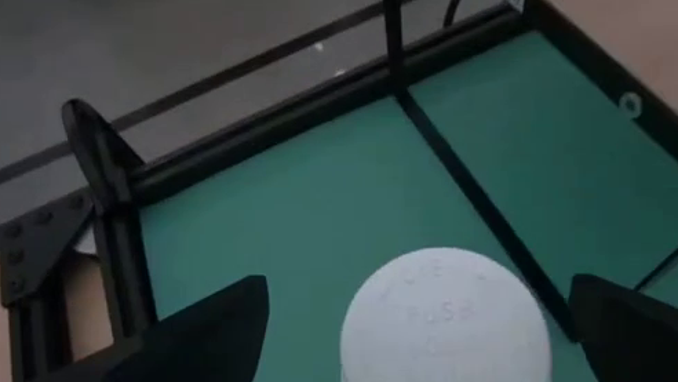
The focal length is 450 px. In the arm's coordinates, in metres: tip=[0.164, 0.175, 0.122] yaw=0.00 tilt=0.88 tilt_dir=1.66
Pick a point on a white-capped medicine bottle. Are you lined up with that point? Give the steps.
White-capped medicine bottle: at (447, 349)
Going straight down, the gripper lands at: (421, 297)
Error right in the picture ≈ 0.006 m
Error up in the picture ≈ -0.013 m
Picture right, in the arm's axes = (cos(yaw), sin(yaw)) = (cos(0.00), sin(0.00)) = (1.000, 0.000)
Picture up, in the arm's axes = (-sin(yaw), cos(yaw)) = (0.000, 1.000)
Move = error right * picture right + error up * picture up = 0.006 * (1.000, 0.000) + (-0.013) * (0.000, 1.000) = (0.006, -0.013) m
New position = tip + move = (0.164, 0.175) + (0.006, -0.013) = (0.170, 0.162) m
Length of the move = sqrt(0.006^2 + (-0.013)^2) = 0.014 m
Lined up (within 0.02 m)? 0.014 < 0.02, so yes
